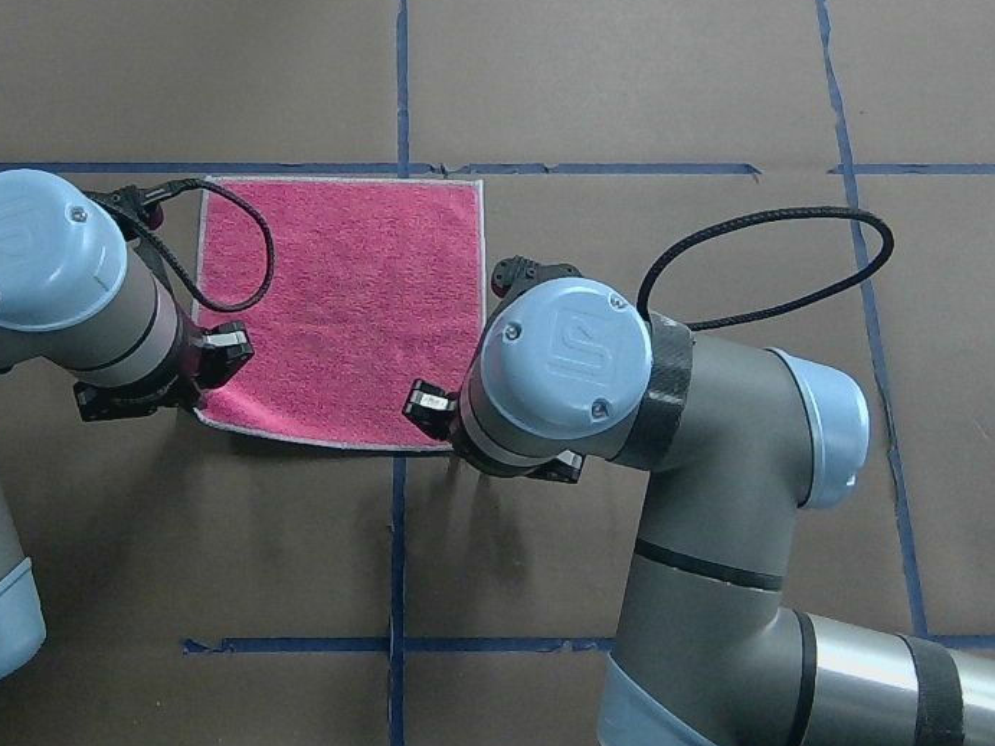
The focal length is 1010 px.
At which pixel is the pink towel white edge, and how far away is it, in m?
(379, 287), 0.853 m
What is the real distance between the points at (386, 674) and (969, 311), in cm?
56.8
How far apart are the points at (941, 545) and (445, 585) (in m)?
0.389
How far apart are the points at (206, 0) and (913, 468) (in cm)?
74.5
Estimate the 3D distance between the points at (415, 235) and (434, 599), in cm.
30.2
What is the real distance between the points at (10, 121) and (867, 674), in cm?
79.5
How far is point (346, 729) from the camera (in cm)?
73.6
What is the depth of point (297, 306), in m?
0.850
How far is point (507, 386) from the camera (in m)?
0.483
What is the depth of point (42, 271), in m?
0.463
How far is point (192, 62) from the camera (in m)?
0.934
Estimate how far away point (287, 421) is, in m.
0.805
